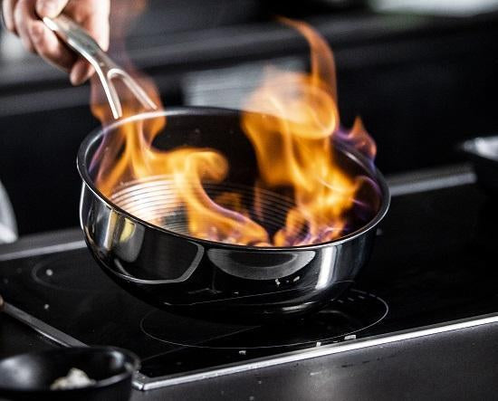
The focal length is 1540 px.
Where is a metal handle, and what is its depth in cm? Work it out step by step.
Position in the image: (98, 62)
Edge pixels: (55, 17), (146, 109)
Size in pixels = sqrt((146 - 55)^2 + (109 - 17)^2) = 129 px
Real size ≈ 10.9 cm
Depth = focal length * real size / size in pixels = 1540 * 10.9 / 129 = 130.1 cm
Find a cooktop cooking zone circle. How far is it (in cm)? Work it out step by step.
Position in the image: (272, 336)
Edge pixels: (144, 332), (385, 316)
Size in pixels = sqrt((385 - 144)^2 + (332 - 316)^2) = 242 px
Real size ≈ 19.0 cm
Depth = focal length * real size / size in pixels = 1540 * 19.0 / 242 = 120.9 cm
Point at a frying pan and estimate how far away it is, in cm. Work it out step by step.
Position in the image: (215, 262)
Edge pixels: (82, 200), (362, 265)
Size in pixels = sqrt((362 - 82)^2 + (265 - 200)^2) = 287 px
Real size ≈ 21.7 cm
Depth = focal length * real size / size in pixels = 1540 * 21.7 / 287 = 116.4 cm
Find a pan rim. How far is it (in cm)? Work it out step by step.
Position in the image: (228, 111)
Edge pixels: (79, 155), (386, 212)
Size in pixels = sqrt((386 - 79)^2 + (212 - 155)^2) = 312 px
Real size ≈ 24.6 cm
Depth = focal length * real size / size in pixels = 1540 * 24.6 / 312 = 121.4 cm
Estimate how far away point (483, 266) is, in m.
1.34
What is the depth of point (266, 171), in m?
1.33
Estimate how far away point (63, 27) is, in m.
1.34
